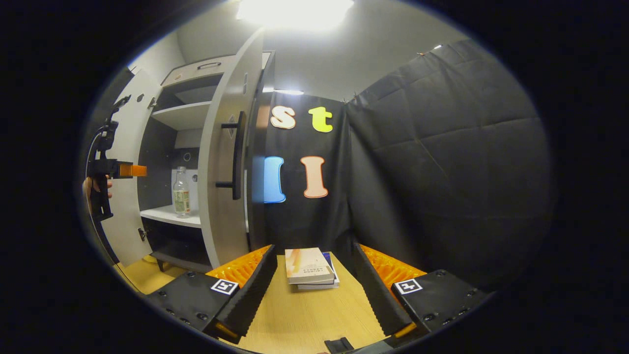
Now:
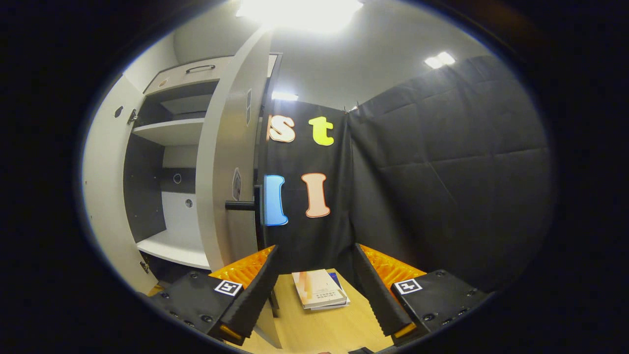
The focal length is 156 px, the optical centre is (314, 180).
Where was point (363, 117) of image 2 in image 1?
[359, 106]
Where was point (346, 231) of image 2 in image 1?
[345, 215]
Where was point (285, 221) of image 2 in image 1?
[282, 199]
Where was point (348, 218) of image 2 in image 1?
[347, 202]
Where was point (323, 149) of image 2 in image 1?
[322, 135]
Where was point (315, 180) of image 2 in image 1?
[313, 163]
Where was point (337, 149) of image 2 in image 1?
[336, 136]
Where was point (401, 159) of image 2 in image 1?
[393, 139]
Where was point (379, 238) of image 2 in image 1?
[376, 222]
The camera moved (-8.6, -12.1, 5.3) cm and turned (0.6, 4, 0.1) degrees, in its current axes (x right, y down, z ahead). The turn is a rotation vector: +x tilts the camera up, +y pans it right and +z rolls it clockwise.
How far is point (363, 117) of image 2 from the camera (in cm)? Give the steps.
Same point in image 1: (359, 106)
Lens distortion: too large to triangulate
Depth ~ 104.4 cm
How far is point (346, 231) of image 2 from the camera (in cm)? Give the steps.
Same point in image 1: (345, 215)
Lens distortion: too large to triangulate
Depth ~ 105.7 cm
